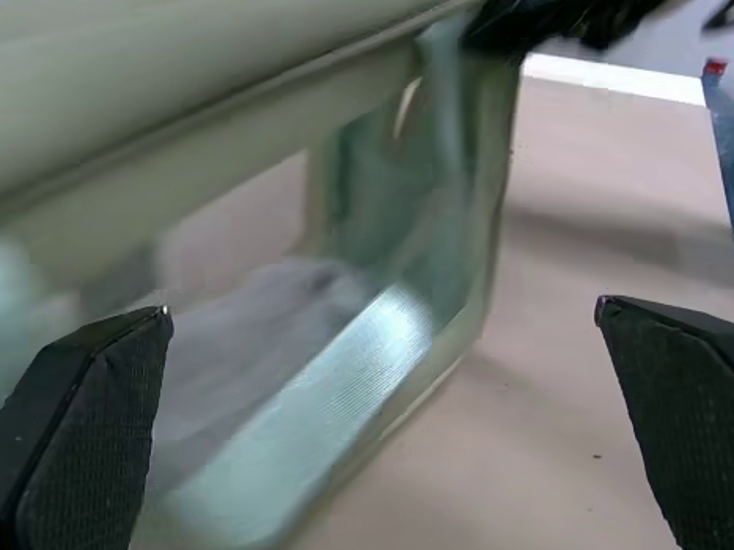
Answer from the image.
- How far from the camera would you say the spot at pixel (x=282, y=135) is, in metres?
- ~0.140 metres
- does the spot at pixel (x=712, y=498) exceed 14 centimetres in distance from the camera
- no
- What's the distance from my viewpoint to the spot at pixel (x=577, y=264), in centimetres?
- ~34.7 centimetres
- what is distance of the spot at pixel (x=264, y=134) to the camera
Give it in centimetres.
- ~13.5 centimetres
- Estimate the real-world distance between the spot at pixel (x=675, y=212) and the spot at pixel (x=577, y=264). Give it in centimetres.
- ~10.9 centimetres
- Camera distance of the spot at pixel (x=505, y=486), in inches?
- ~8.8 inches
